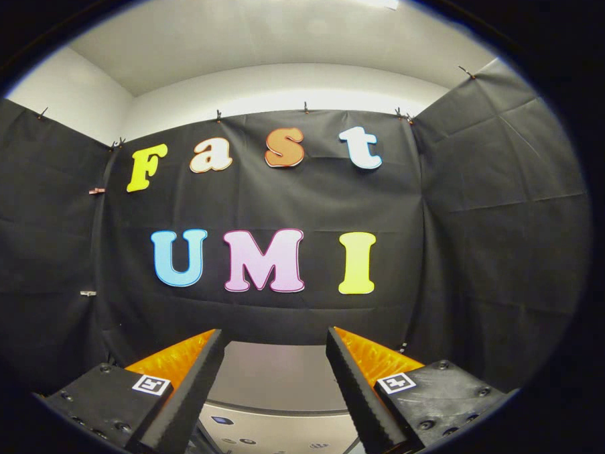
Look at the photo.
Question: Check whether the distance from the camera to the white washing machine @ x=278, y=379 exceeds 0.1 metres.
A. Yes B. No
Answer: A

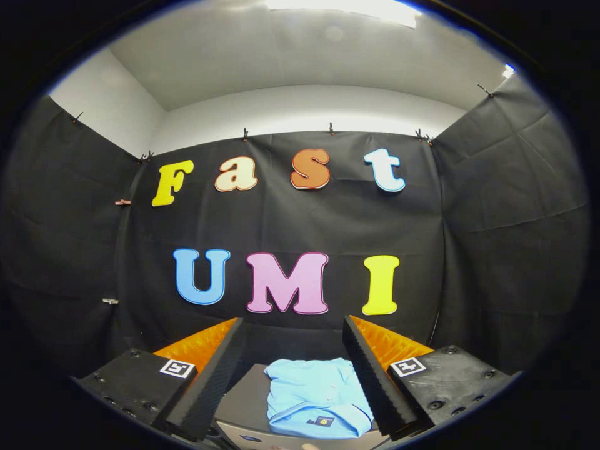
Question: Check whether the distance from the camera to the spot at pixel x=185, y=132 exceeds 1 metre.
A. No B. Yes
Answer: B

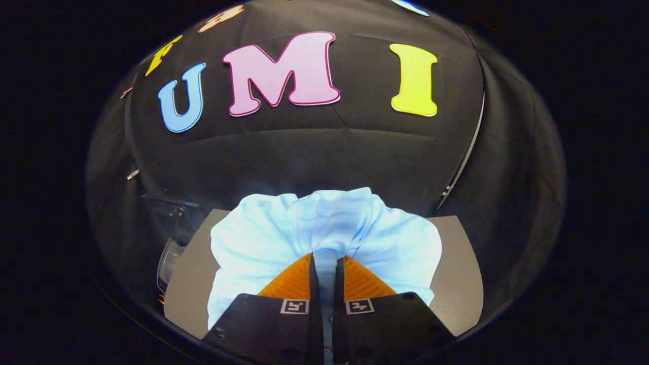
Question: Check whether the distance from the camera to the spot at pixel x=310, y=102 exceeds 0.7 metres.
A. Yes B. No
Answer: B

